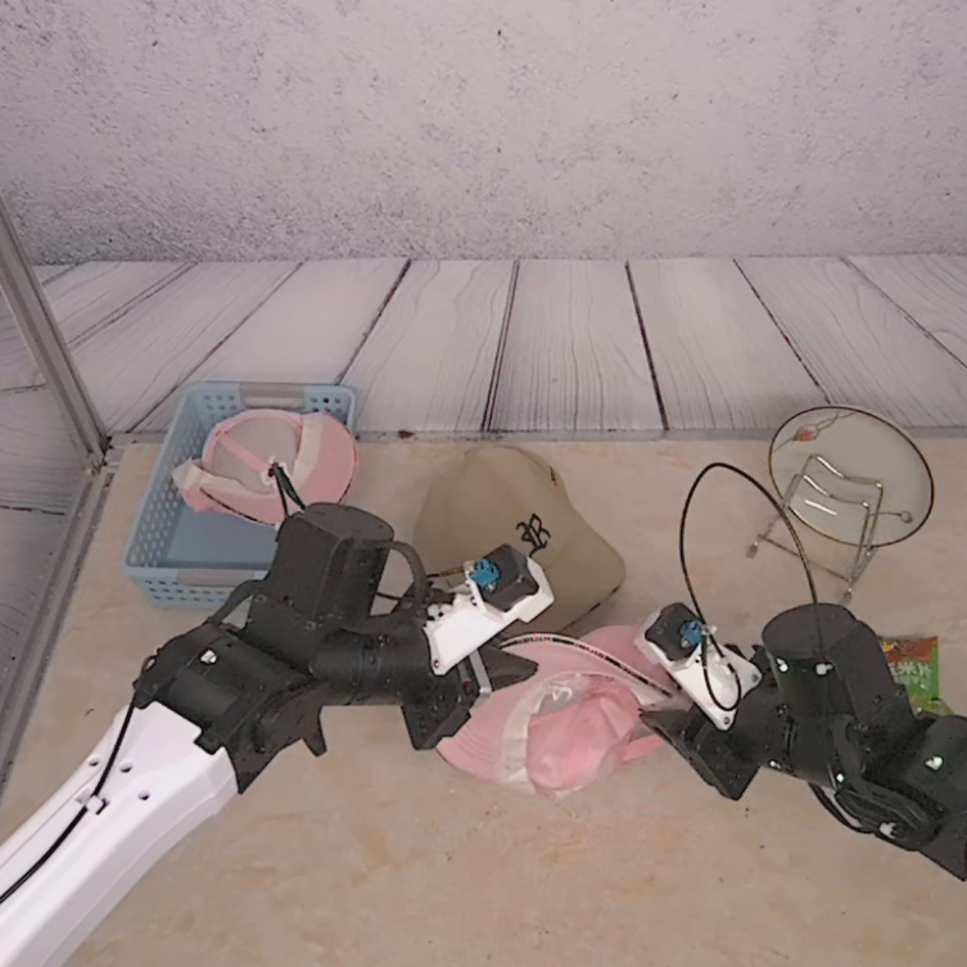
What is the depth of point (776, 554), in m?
1.092
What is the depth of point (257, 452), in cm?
110.9
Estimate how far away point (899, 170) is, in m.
0.997
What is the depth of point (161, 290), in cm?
110.7
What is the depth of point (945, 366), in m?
1.197
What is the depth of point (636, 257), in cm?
107.6
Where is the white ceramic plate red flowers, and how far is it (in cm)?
(850, 478), 101.3 cm
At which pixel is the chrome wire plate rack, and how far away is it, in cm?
(831, 522), 109.2 cm
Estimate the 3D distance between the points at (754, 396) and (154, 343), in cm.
74.2
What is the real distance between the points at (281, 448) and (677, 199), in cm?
51.9
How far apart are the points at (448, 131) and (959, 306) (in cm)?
62.4
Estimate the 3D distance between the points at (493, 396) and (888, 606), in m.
0.525
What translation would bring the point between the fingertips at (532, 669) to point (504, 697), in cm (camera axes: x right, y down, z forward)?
-2.1, 1.9, -1.1
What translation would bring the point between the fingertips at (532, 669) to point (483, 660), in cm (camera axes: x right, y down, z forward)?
-3.5, -1.8, -7.0
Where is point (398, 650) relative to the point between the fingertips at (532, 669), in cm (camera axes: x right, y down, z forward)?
-8.9, -2.7, -8.9
